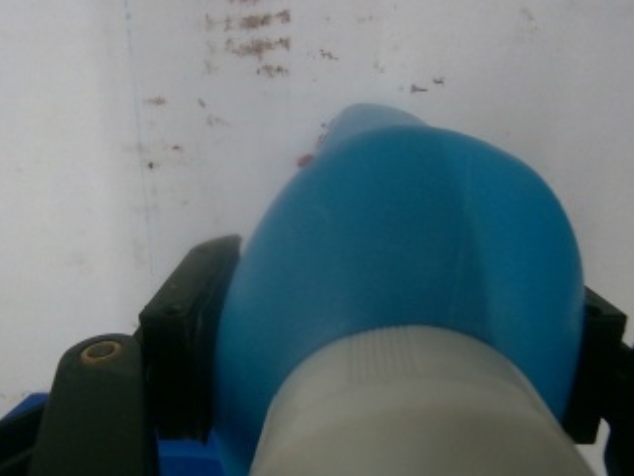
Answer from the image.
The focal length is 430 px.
Can you tell me whether the blue bottle at pixel [411, 258] or the spot at pixel [327, 129] is closer to the camera?
Answer: blue bottle at pixel [411, 258]
The spot at pixel [361, 300] further away than the spot at pixel [94, 66]? Write 1 for yes and 0 for no.
Answer: 0
From the camera, how far is the spot at pixel [216, 189] (mm)? A rough figure will do. Digits only.
Answer: 226
What's the depth of the spot at pixel [599, 116] in this frame (mm)? A rough figure will do. Digits only.
Answer: 213
